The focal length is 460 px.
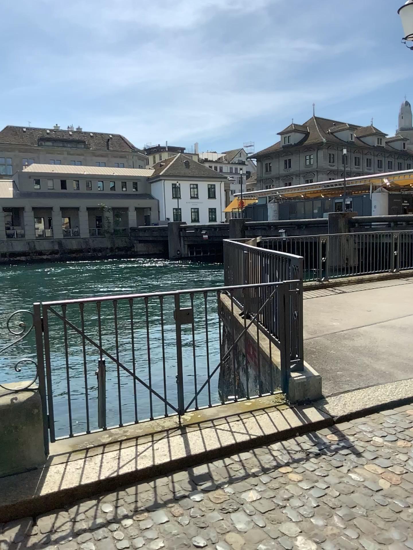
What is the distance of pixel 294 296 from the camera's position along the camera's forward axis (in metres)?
4.03

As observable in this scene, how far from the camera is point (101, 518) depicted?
249cm

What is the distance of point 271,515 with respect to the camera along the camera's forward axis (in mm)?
2393

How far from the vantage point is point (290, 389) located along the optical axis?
12.8ft

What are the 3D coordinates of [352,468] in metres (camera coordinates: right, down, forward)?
(0.88, 1.19, 2.78)

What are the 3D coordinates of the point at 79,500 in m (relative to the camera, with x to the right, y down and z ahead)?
(-0.75, 1.33, 2.67)

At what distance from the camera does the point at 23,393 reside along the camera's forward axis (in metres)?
2.92

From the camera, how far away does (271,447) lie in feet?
10.3

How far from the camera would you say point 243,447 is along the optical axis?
317cm

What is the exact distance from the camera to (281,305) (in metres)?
3.99

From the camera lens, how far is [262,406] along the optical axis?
3.77m

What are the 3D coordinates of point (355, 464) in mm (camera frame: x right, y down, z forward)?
(911, 1179, 2828)

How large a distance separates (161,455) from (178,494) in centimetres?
47

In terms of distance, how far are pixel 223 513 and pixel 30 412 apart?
1.38 metres
